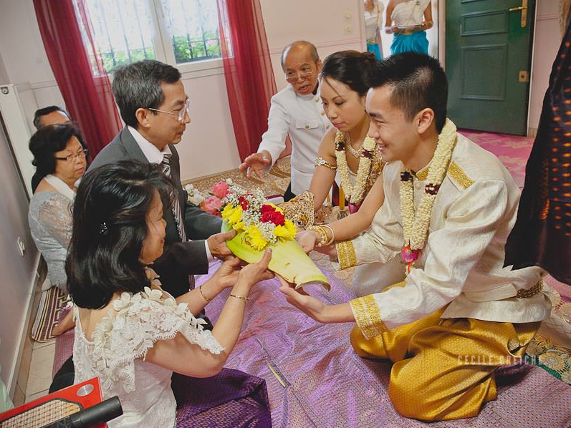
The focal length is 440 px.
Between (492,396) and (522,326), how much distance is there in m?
0.36

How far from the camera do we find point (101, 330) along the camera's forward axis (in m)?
1.41

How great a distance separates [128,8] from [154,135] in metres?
4.18

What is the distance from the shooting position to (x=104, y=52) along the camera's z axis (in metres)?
5.78

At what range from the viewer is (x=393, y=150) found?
1.86 metres

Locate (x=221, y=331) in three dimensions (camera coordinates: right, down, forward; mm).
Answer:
(-240, 443, 1658)

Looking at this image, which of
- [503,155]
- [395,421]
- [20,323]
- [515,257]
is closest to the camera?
[515,257]

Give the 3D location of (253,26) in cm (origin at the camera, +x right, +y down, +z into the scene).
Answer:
(-45, -265, 623)

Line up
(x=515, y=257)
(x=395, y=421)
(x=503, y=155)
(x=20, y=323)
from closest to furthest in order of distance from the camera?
(x=515, y=257), (x=395, y=421), (x=20, y=323), (x=503, y=155)

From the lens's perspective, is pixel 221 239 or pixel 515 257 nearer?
pixel 515 257

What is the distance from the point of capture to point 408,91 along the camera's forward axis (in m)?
1.75

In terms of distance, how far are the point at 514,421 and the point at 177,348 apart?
1490 mm

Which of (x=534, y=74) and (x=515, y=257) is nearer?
(x=515, y=257)

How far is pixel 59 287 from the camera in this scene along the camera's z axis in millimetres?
3607

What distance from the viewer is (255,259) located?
201cm

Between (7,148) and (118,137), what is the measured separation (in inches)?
105

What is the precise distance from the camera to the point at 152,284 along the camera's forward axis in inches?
69.9

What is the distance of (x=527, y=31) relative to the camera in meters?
5.82

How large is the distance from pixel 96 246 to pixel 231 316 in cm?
56

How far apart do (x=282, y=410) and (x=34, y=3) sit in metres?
5.45

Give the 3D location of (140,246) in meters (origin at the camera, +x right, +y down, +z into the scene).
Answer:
(-0.50, 0.11, 1.54)

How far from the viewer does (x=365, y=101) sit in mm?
2591
